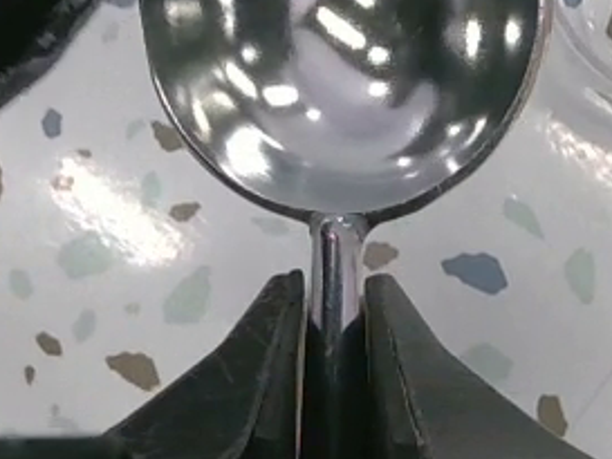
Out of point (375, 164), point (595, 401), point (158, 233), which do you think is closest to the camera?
point (375, 164)

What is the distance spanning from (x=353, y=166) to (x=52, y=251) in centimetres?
19.8

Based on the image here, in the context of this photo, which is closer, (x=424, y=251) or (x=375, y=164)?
(x=375, y=164)

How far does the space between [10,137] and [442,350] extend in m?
0.231

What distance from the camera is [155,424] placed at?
3.39 inches

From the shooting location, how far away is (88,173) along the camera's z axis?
29.6 cm

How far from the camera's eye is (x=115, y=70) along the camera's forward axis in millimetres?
294

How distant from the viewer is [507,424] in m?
0.085

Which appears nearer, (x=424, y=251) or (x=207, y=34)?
(x=207, y=34)

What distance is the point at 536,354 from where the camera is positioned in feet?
0.855

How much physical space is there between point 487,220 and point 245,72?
0.504 feet

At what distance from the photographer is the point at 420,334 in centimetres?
11.4

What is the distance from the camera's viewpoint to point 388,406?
0.091 meters

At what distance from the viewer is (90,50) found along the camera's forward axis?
29.6 centimetres

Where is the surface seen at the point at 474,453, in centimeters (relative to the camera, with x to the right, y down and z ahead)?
(1.4, 1.9, 7.6)

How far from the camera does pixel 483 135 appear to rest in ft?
0.402

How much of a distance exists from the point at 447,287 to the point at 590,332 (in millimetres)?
44

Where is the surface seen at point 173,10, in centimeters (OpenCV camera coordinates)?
(-1.9, -3.1, 12.6)

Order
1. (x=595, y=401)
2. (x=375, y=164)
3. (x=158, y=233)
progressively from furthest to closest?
(x=158, y=233) > (x=595, y=401) > (x=375, y=164)

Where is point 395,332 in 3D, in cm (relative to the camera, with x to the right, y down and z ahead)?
(1.2, 1.3, 11.3)

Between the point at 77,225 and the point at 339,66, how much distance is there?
19.2cm

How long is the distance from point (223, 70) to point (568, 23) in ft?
0.525
